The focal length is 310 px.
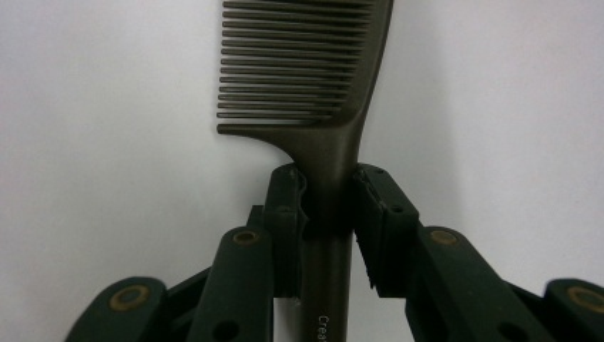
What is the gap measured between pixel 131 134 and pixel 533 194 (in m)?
0.159

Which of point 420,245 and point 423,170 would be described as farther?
point 423,170

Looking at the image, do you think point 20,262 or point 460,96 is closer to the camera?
point 20,262

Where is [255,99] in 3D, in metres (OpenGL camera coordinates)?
(-0.012, 0.019, -0.081)

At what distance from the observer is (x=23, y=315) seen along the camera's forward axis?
98mm

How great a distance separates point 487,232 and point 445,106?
6.1 cm

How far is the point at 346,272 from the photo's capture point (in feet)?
0.310

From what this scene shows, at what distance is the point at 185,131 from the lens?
0.097 metres

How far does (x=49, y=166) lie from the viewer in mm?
90

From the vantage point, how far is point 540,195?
0.135 meters

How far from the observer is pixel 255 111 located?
8.3 centimetres

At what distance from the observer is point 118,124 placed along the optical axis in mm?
92

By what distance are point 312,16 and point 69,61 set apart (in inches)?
2.71

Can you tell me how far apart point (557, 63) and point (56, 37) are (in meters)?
0.173

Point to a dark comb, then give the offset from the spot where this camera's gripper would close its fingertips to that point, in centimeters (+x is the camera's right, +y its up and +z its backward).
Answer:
[314, 79], offset (-0.6, 3.0, 3.2)

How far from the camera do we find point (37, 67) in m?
0.084

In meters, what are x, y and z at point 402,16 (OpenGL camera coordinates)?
(0.034, 0.052, -0.104)

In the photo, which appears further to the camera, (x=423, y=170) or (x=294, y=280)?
(x=423, y=170)
